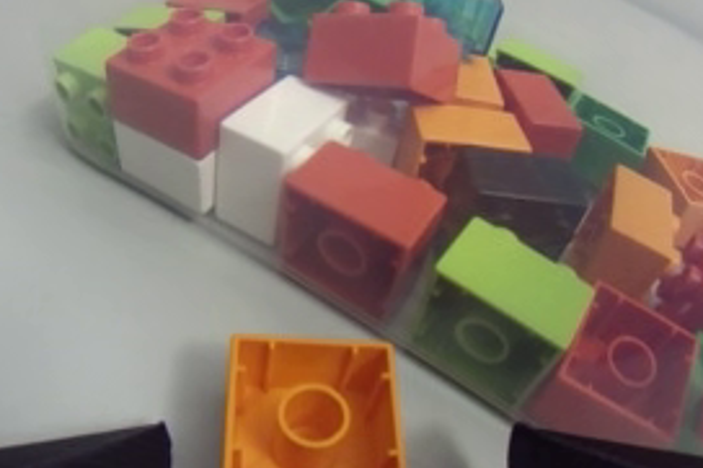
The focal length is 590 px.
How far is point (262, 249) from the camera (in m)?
0.146
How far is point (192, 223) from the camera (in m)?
0.158
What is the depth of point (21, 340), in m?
0.125
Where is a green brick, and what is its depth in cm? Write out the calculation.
Location: (505, 308)
Endpoints: (435, 275), (557, 353)
Apparent size = sqrt((557 - 435)^2 + (353 - 275)^2) = 145 px
Physical size: about 2.8 cm
Distance from the camera = focal length * physical size / apparent size = 590 * 2.8 / 145 = 11.4 cm
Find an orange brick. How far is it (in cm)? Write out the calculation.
Location: (293, 399)
Endpoints: (227, 427), (400, 434)
Apparent size = sqrt((400 - 227)^2 + (434 - 427)^2) = 173 px
Physical size: about 3.2 cm
Distance from the camera = focal length * physical size / apparent size = 590 * 3.2 / 173 = 10.9 cm
